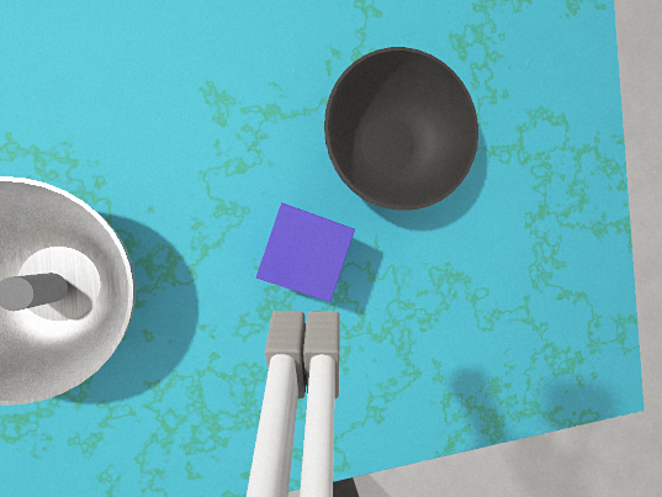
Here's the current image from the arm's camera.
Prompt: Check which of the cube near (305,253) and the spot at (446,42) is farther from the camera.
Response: the spot at (446,42)

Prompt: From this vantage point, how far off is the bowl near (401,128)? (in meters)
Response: 0.361 m

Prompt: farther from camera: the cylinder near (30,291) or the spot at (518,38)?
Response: the spot at (518,38)

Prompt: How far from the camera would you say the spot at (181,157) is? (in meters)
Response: 0.335 m

